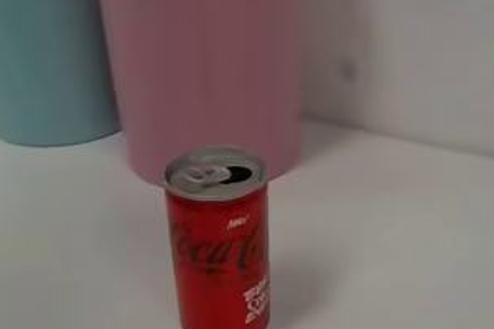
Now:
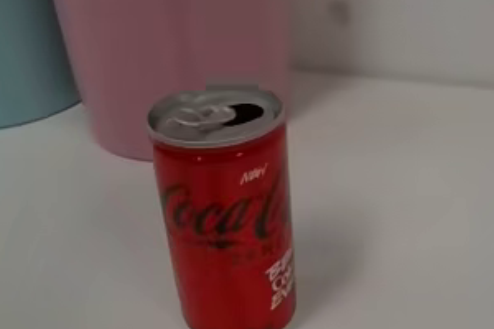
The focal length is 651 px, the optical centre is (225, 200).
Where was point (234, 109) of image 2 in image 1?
[230, 170]
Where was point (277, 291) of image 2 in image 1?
[251, 310]
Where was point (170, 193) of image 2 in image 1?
[175, 229]
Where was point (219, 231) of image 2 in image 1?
[209, 261]
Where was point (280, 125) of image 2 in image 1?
[262, 187]
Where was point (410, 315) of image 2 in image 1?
out of view
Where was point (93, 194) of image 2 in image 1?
[122, 214]
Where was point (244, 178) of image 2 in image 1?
[230, 224]
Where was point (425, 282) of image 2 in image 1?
[376, 315]
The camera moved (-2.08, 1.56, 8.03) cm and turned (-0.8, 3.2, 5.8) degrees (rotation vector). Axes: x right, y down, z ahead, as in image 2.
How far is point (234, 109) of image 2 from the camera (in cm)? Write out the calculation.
Same point in image 1: (230, 170)
Lens distortion: small
Corrected for the turn = (230, 170) rotated by (0.8, -3.2, -5.8) degrees = (190, 162)
Parallax in y = 162 − 109 = 53 px
Pixels from centre = 162 − 200 = -38 px
Depth = (focal length × move down − pixels from centre × move ahead) / parallax = (651 × 1.56 − (-38) × 8.03) / 53 = (1015.56 − (-305.14)) / 53 = 1320.7 / 53 = 24.9 cm
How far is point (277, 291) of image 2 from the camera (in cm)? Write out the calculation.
Same point in image 1: (251, 310)
Lens distortion: small
Corrected for the turn = (251, 310) rotated by (0.8, -3.2, -5.8) degrees = (225, 299)
Parallax in x = 225 − 277 = -52 px
Pixels from centre = 225 − 225 = 0 px
Depth = (focal length × move right − pixels from centre × move ahead) / parallax = (651 × (-2.08) − 0 × 8.03) / (-52) = (-1354.08 − 0) / (-52) = -1354.08 / (-52) = 26.0 cm
